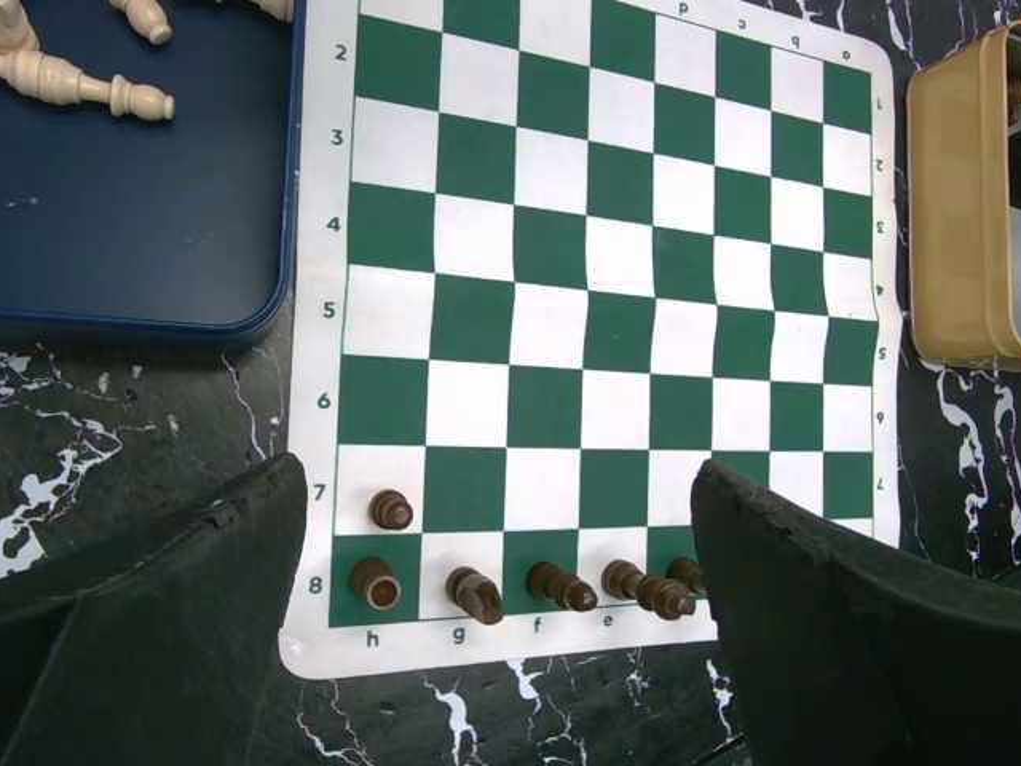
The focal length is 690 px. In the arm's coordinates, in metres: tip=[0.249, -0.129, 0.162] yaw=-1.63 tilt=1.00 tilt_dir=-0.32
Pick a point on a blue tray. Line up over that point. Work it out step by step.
Blue tray: pixel (51, 224)
Going straight down, the gripper lands at: (366, 455)
Gap right in the image ≈ -0.116 m
Gap up in the image ≈ 0.084 m
Image right, in the arm's axes = (cos(yaw), sin(yaw)) = (cos(-1.63), sin(-1.63)) = (-0.059, -0.998)
Image up, in the arm's axes = (-sin(yaw), cos(yaw)) = (0.998, -0.059)
Move = gap right × image right + gap up × image up = -0.116 × (-0.059, -0.998) + 0.084 × (0.998, -0.059) = (0.091, 0.111) m
Goal = tip + move = (0.249, -0.129) + (0.091, 0.111) = (0.340, -0.018) m
Length of the move = √(0.091² + 0.111²) = 0.144 m
Lined up already (within 0.02 m)? 0.144 ≥ 0.02, so no
